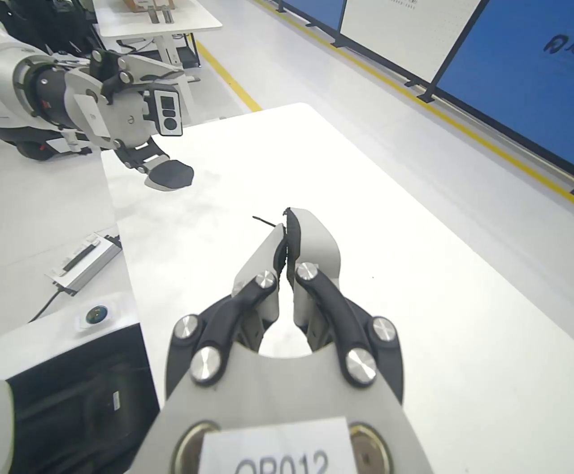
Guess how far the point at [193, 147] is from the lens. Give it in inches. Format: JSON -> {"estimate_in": 19.4}
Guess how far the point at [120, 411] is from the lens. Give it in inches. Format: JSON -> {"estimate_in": 20.4}
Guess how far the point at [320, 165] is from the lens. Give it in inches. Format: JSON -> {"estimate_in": 19.7}
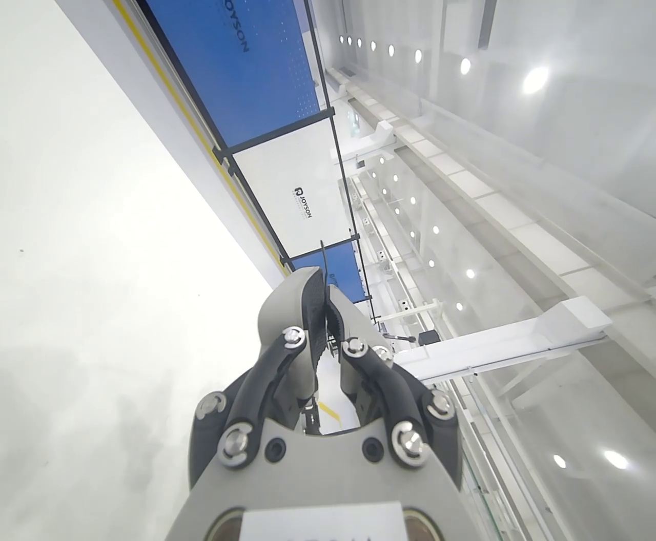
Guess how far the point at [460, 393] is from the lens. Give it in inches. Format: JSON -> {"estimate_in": 241.5}
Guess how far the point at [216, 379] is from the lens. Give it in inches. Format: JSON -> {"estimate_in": 14.2}
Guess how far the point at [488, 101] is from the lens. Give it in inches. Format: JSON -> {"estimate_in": 199.5}
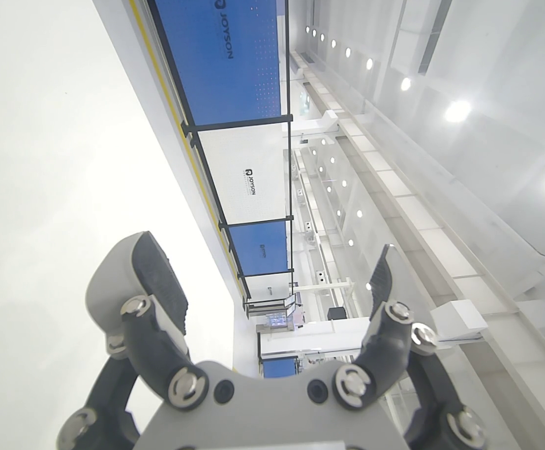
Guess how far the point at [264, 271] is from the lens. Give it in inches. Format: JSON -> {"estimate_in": 146.2}
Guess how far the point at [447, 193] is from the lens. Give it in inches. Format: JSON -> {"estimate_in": 207.9}
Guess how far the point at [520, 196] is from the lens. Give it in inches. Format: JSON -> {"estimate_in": 156.7}
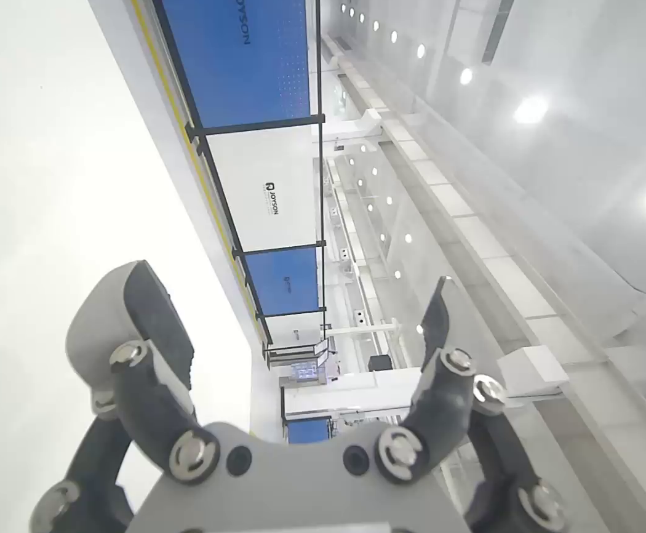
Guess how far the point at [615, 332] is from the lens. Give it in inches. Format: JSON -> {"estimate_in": 169.3}
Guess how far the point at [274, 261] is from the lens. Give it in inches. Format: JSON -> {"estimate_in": 123.3}
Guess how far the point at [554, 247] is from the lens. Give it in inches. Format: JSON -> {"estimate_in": 198.5}
